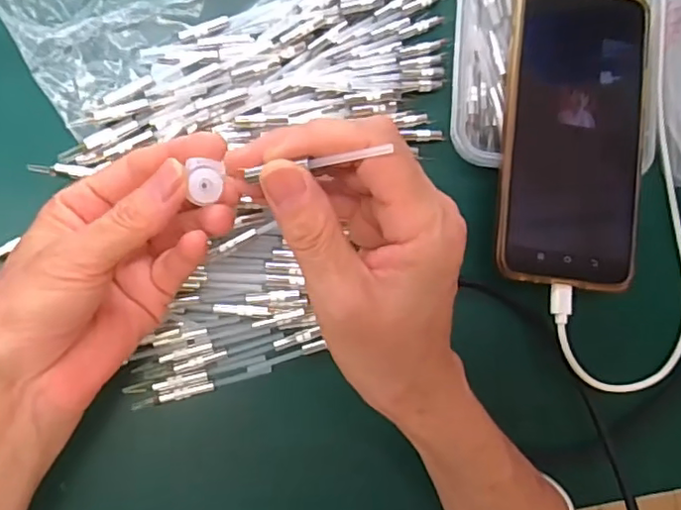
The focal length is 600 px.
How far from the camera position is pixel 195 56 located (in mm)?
328

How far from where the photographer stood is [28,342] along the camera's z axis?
0.230 metres

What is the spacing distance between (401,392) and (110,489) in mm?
183

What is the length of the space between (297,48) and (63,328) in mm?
198

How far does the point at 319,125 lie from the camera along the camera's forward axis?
21.4 centimetres

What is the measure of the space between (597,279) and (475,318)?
0.232 ft

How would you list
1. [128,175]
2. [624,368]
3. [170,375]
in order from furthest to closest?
[624,368] > [170,375] > [128,175]

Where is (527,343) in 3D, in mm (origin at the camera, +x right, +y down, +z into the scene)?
(110, 52, 353)

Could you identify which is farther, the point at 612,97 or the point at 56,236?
the point at 612,97

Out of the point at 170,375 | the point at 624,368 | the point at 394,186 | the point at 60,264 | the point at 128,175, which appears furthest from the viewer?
the point at 624,368

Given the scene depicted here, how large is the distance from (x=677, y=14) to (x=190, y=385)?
0.348 meters

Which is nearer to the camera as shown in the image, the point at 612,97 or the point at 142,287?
the point at 142,287

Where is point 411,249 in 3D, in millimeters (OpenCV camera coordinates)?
(25, -2, 215)

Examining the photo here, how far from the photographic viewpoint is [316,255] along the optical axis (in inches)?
8.53

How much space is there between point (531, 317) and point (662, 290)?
0.301ft

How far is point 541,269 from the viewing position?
12.45 inches

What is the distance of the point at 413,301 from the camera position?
22.0 centimetres

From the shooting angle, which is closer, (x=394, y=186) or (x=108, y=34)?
(x=394, y=186)

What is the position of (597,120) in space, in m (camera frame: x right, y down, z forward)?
(0.139, -0.073, 0.327)

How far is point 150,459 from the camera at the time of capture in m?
0.329

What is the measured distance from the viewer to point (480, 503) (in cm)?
27.9

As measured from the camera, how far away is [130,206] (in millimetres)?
239

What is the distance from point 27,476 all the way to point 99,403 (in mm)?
58
